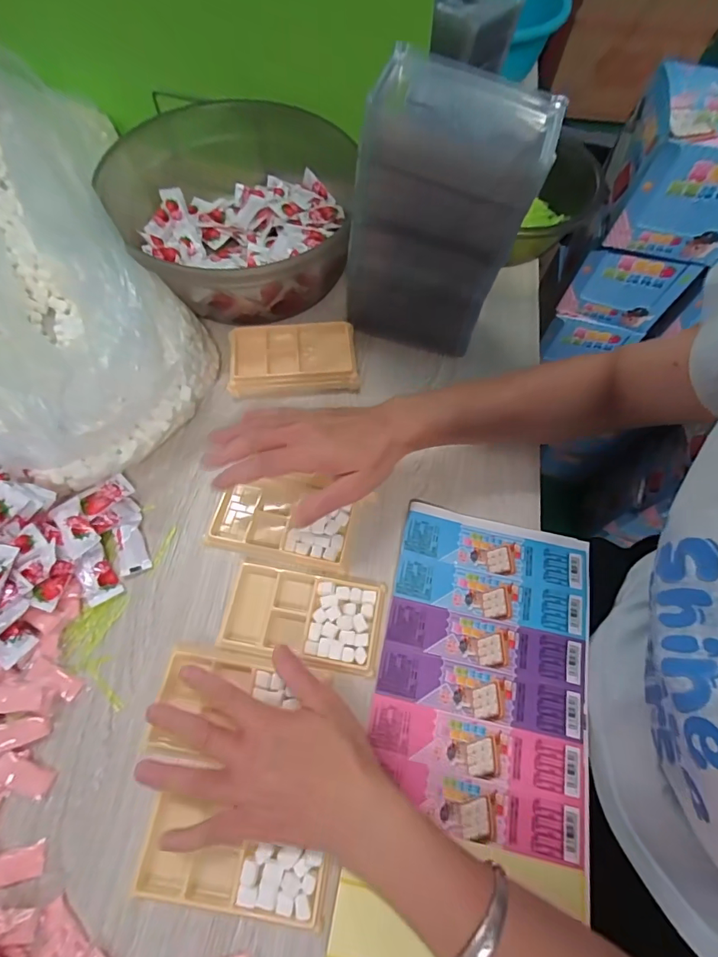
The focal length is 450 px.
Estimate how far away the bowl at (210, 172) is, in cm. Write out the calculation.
Endpoints: (93, 185), (354, 185)
True size ≈ 30.6 cm
Size in pixels = 354 − 93 = 261 px
Distance from the camera = focal length × true size ÷ size in pixels = 450 × 30.6 ÷ 261 = 52.8 cm
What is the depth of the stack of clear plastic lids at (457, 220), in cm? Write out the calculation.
Endpoints: (481, 69), (390, 338)
True size ≈ 27.1 cm
Size in pixels = √((481 − 390)² + (338 − 69)²) = 284 px
Distance from the camera = focal length × true size ÷ size in pixels = 450 × 27.1 ÷ 284 = 42.9 cm
